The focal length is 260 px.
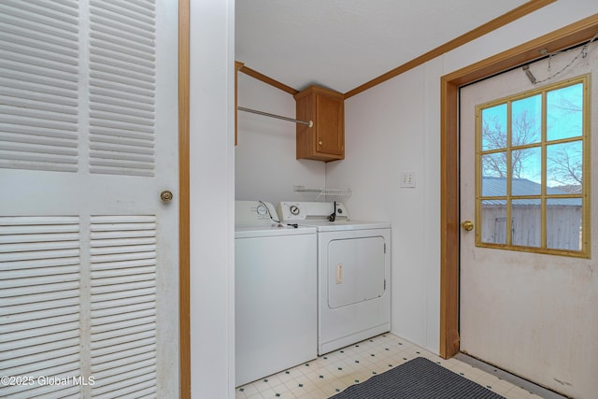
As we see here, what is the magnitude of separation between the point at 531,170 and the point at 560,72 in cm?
58

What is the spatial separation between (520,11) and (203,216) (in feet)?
6.98

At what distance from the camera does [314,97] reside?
2.56m

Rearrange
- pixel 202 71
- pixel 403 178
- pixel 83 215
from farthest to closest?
pixel 403 178 > pixel 202 71 > pixel 83 215

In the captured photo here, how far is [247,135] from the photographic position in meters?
2.49

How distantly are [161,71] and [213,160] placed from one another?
386 millimetres

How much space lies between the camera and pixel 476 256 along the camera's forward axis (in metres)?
1.88

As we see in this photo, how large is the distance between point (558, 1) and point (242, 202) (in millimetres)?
2285

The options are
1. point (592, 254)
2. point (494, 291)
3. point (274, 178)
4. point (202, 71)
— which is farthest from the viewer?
point (274, 178)

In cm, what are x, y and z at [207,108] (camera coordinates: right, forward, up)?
(-39, 108, 38)

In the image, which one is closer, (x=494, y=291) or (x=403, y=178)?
(x=494, y=291)

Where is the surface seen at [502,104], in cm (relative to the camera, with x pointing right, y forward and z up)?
(140, 176, 66)

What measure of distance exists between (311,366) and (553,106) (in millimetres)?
2289

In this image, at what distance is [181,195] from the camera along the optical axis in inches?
40.6

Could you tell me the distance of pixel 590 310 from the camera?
4.58 ft

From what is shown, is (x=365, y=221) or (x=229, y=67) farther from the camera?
(x=365, y=221)

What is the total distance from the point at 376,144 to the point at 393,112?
1.04 feet

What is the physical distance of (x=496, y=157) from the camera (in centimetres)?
179

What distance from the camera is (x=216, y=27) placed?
42.9 inches

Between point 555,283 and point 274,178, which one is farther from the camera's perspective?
point 274,178

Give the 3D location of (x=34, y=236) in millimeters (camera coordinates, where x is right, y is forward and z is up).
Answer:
(-864, 833, -122)

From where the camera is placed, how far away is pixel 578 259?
1.44 meters

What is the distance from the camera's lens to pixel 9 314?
80cm
